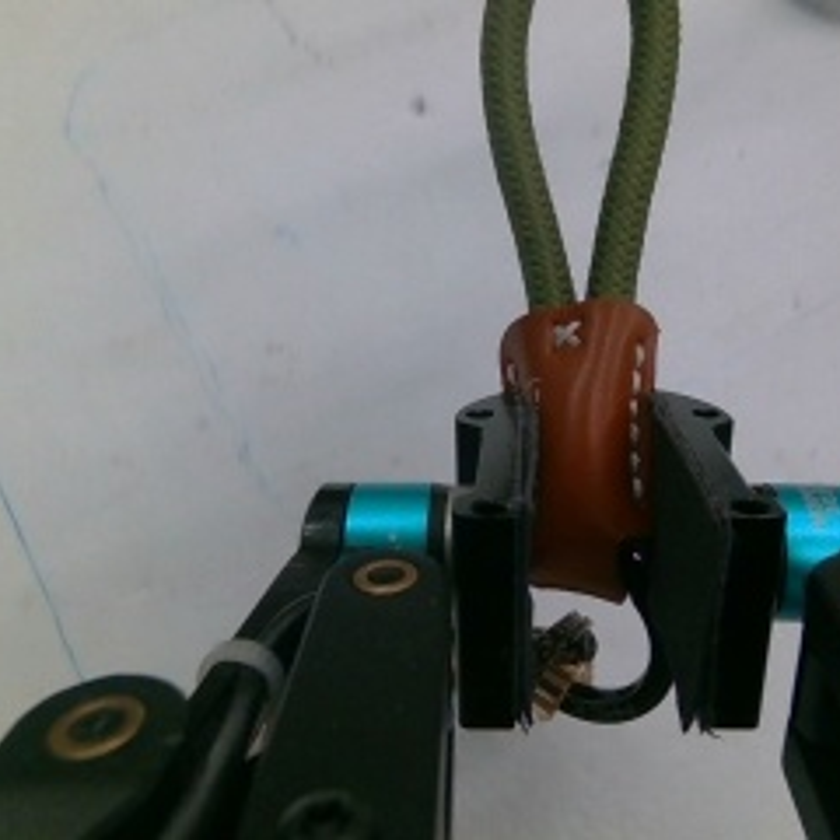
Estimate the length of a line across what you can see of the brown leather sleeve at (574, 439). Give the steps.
Physical size ≈ 3.9 cm
Opposite edges: (569, 588), (580, 304)
Apparent size = √((580 − 569)² + (588 − 304)²) = 284 px
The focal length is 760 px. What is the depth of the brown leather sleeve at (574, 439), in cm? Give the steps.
Distance = focal length × physical size ÷ apparent size = 760 × 3.9 ÷ 284 = 10.4 cm
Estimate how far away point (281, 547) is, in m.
0.182
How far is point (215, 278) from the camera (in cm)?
20.1
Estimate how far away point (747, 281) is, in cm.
22.1
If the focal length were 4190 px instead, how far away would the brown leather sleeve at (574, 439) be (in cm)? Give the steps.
Distance = focal length × physical size ÷ apparent size = 4190 × 3.9 ÷ 284 = 57.5 cm
